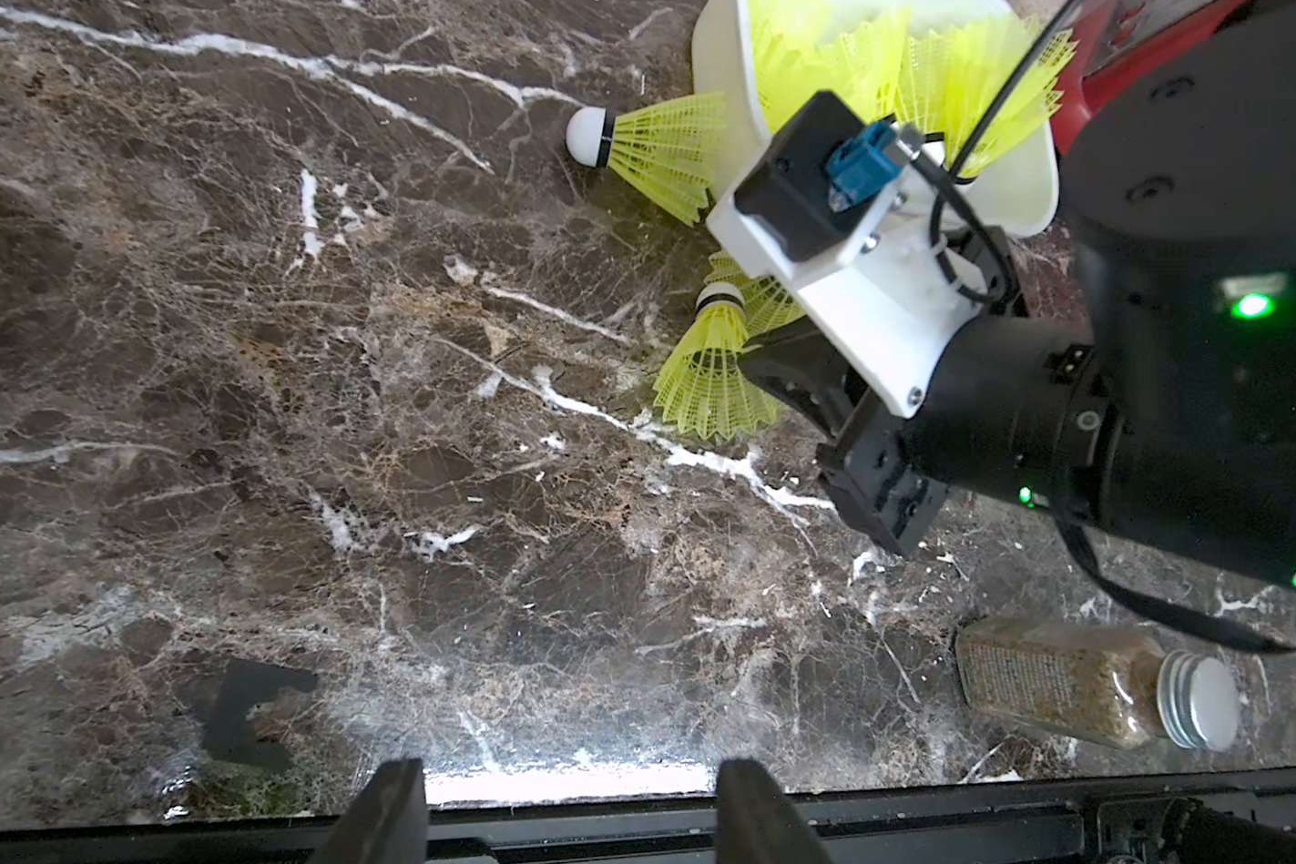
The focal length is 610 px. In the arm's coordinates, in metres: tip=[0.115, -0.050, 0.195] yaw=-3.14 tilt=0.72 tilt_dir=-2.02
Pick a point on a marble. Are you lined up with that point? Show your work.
Marble: at (189, 330)
Going straight down, the gripper lands at: (413, 636)
Error right in the image ≈ -0.097 m
Error up in the image ≈ 0.121 m
Image right, in the arm's axes = (cos(yaw), sin(yaw)) = (cos(-3.14), sin(-3.14)) = (-1.000, -0.002)
Image up, in the arm's axes = (-sin(yaw), cos(yaw)) = (0.002, -1.000)
Move = error right × image right + error up × image up = -0.097 × (-1.000, -0.002) + 0.121 × (0.002, -1.000) = (0.097, -0.121) m
Goal = tip + move = (0.115, -0.050) + (0.097, -0.121) = (0.212, -0.171) m
Distance to move = √(0.097² + (-0.121)²) = 0.155 m
Lined up (within 0.02 m)? 0.155 ≥ 0.02, so no
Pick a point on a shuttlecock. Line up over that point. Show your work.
Shuttlecock: at (658, 143)
Going straight down, the gripper lands at: (413, 636)
Error right in the image ≈ 0.109 m
Error up in the image ≈ 0.227 m
Image right, in the arm's axes = (cos(yaw), sin(yaw)) = (cos(-3.14), sin(-3.14)) = (-1.000, -0.002)
Image up, in the arm's axes = (-sin(yaw), cos(yaw)) = (0.002, -1.000)
Move = error right × image right + error up × image up = 0.109 × (-1.000, -0.002) + 0.227 × (0.002, -1.000) = (-0.109, -0.227) m
Goal = tip + move = (0.115, -0.050) + (-0.109, -0.227) = (0.006, -0.277) m
Distance to move = √((-0.109)² + (-0.227)²) = 0.252 m
Lined up to begin with (within 0.02 m)? 0.252 ≥ 0.02, so no
